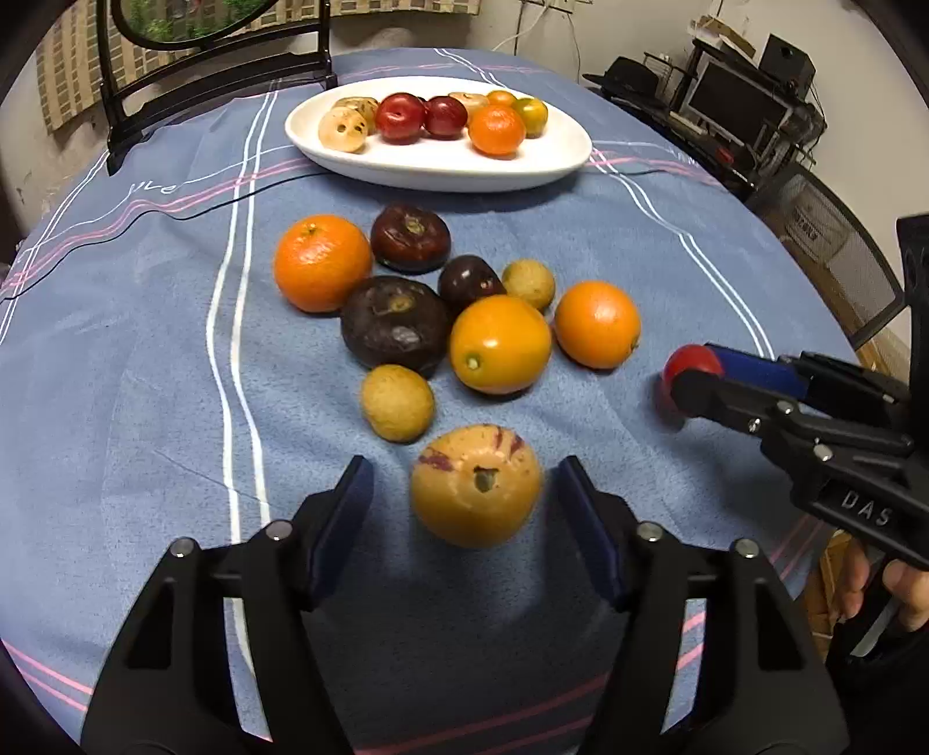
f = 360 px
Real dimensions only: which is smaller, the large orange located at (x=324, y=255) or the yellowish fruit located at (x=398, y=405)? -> yellowish fruit
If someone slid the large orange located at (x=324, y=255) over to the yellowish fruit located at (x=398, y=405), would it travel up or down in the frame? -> down
